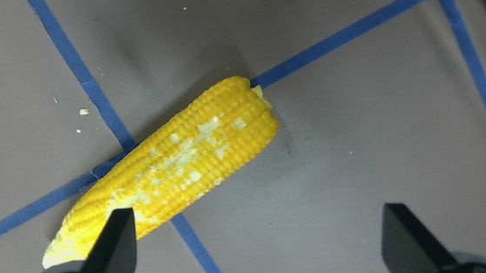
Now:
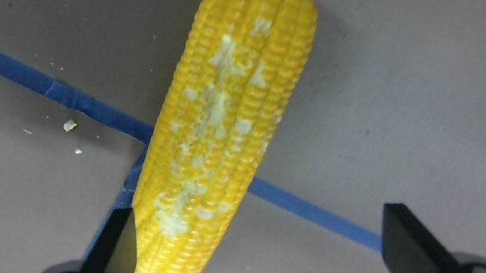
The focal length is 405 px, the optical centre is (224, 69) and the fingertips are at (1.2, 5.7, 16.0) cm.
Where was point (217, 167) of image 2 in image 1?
[164, 192]
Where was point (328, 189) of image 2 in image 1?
[224, 248]
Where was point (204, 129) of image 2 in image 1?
[171, 164]
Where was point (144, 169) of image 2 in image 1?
[117, 167]
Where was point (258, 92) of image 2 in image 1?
[215, 161]
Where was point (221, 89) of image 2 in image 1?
[195, 147]
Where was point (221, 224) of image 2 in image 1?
[144, 230]
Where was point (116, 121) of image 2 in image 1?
[114, 126]
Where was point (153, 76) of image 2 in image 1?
[155, 110]
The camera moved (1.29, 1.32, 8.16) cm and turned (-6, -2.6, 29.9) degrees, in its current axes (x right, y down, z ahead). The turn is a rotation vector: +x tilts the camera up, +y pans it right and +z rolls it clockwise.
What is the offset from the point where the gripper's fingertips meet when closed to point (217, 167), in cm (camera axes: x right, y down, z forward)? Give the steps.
In image 1: (164, 192)
Lens distortion: small
Without the rotation = (164, 192) rotated by (6, 2.6, -29.9) degrees = (240, 157)
Parallax in x = 240 - 217 = 23 px
Pixels from centre = 240 - 224 = 16 px
Depth = (focal length · move right - pixels from centre · move ahead) / parallax = (405 · 1.29 - 16 · 8.16) / 23 = (522.45 - 130.56) / 23 = 391.89 / 23 = 17.0 cm
Right of the camera = (x - centre x) · depth / focal length = (217 - 224) · 17.0 / 405 = -0.3 cm
Down from the camera = (y - centre y) · depth / focal length = (167 - 69) · 17.0 / 405 = 4.1 cm
From the fingertips = (right, down, depth) - fingertips = (-0.3, 4.1, 17.0) - (1.2, 5.7, 16.0) = (-1.5, -1.6, 1.0) cm
Would closing now pinch that exact spot? maybe
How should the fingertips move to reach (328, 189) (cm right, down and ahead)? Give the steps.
In image 1: (224, 248)
Lens distortion: small
Without the rotation = (224, 248) rotated by (6, 2.6, -29.9) degrees = (317, 175)
Parallax in y = 175 - 189 = -14 px
Pixels from centre = 175 - 69 = 106 px
Depth = (focal length · move down - pixels from centre · move ahead) / parallax = (405 · 1.32 - 106 · 8.16) / (-14) = (534.6 - 864.96) / (-14) = -330.36 / (-14) = 23.6 cm
Right of the camera = (x - centre x) · depth / focal length = (328 - 224) · 23.6 / 405 = 6.1 cm
Down from the camera = (y - centre y) · depth / focal length = (189 - 69) · 23.6 / 405 = 7.0 cm
From the fingertips = (right, down, depth) - fingertips = (6.1, 7.0, 23.6) - (1.2, 5.7, 16.0) = (4.9, 1.3, 7.6) cm
Would closing now pinch that exact spot? no
